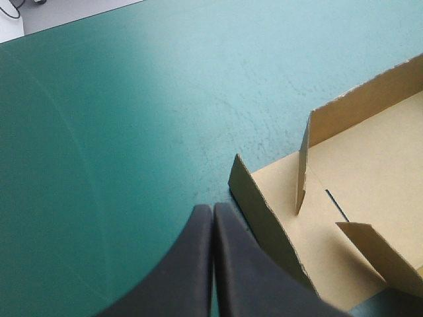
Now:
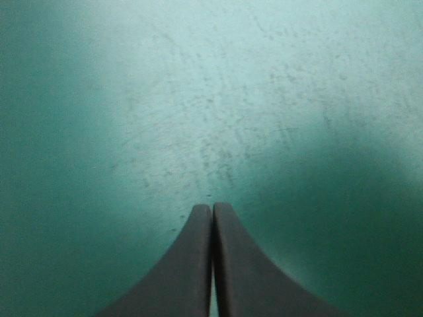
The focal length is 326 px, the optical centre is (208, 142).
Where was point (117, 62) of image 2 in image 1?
[193, 124]
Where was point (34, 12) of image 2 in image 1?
[138, 98]
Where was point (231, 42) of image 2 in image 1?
[273, 101]
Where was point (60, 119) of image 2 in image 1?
[158, 165]
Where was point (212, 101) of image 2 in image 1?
[262, 144]
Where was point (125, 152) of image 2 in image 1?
[202, 185]
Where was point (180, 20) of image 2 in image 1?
[234, 91]
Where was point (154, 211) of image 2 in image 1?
hidden
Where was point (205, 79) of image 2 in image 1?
[255, 129]
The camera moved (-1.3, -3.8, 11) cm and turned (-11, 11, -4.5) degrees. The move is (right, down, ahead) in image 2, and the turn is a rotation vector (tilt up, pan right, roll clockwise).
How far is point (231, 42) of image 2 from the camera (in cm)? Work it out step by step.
Same point in image 1: (273, 101)
Lens distortion: small
Corrected for the turn = (273, 101) rotated by (11, -11, 4.5) degrees = (216, 39)
Parallax in x = 216 - 231 = -15 px
Pixels from centre = 216 - 208 = 8 px
Depth = (focal length · move right - pixels from centre · move ahead) / parallax = (326 · (-1.3) - 8 · 11) / (-15) = (-423.8 - 88) / (-15) = -511.8 / (-15) = 34.1 cm
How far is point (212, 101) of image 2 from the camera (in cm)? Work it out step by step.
Same point in image 1: (262, 144)
Lens distortion: small
Corrected for the turn = (262, 144) rotated by (11, -11, 4.5) degrees = (201, 83)
Parallax in y = 83 - 101 = -18 px
Pixels from centre = 83 - 142 = -59 px
Depth = (focal length · move down - pixels from centre · move ahead) / parallax = (326 · (-3.8) - (-59) · 11) / (-18) = (-1238.8 - (-649)) / (-18) = -589.8 / (-18) = 32.8 cm
